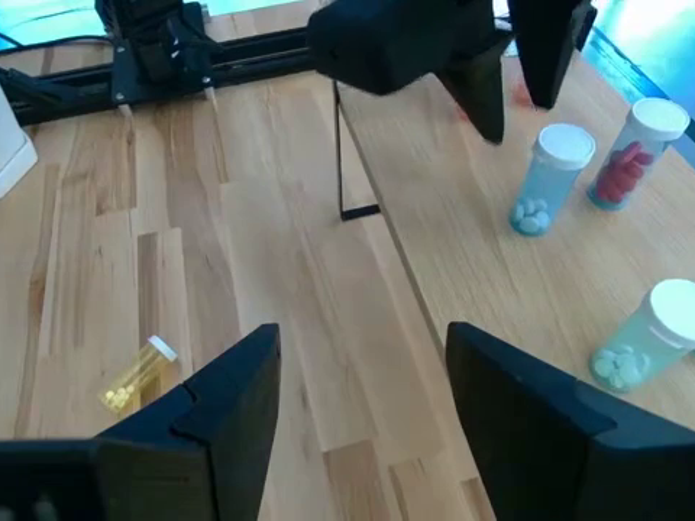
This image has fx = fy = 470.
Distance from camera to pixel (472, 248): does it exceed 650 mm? Nope.
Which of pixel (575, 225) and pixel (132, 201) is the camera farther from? Pixel (132, 201).
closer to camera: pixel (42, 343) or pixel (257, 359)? Pixel (257, 359).
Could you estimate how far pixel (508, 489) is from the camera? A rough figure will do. Approximately 79 mm.
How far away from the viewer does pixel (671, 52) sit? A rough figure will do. Approximately 2035 mm.
